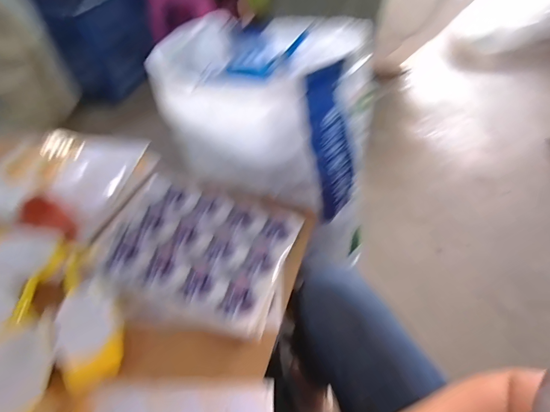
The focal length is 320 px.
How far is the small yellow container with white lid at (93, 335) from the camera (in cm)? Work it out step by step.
Opposite edges: (88, 279), (91, 386)
Real size ≈ 12.8 cm
Size in the image = √((91 - 88)² + (386 - 279)²) = 107 px
Distance = focal length × real size / size in the image = 320 × 12.8 / 107 = 38.3 cm
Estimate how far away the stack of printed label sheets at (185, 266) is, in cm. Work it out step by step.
Opposite edges: (94, 241), (274, 294)
Real size ≈ 27.1 cm
Size in the image = √((274 - 94)² + (294 - 241)²) = 188 px
Distance = focal length × real size / size in the image = 320 × 27.1 / 188 = 46.1 cm
